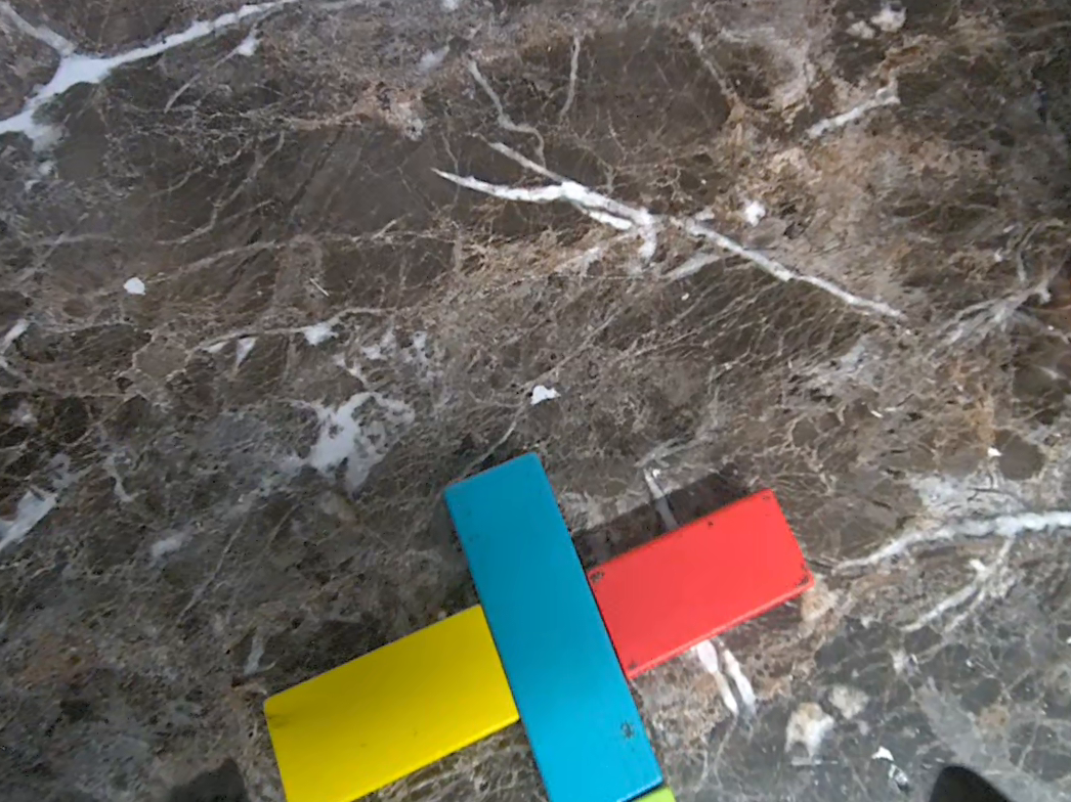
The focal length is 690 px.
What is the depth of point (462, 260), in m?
0.23
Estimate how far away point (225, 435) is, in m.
0.21
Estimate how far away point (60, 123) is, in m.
0.24
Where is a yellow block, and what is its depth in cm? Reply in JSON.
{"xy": [400, 706], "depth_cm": 17.9}
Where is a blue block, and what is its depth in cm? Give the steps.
Location: (551, 638)
Opposite edges: (500, 660), (602, 624)
Size in pixels = √((602 - 500)² + (660 - 624)²) = 108 px
Actual size ≈ 2.9 cm
Depth = focal length × actual size / size in pixels = 690 × 2.9 / 108 = 18.5 cm
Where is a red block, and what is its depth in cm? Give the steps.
Location: (722, 570)
Opposite edges: (606, 626), (794, 538)
Size in pixels = √((794 - 606)² + (626 - 538)²) = 208 px
Actual size ≈ 5.9 cm
Depth = focal length × actual size / size in pixels = 690 × 5.9 / 208 = 19.6 cm
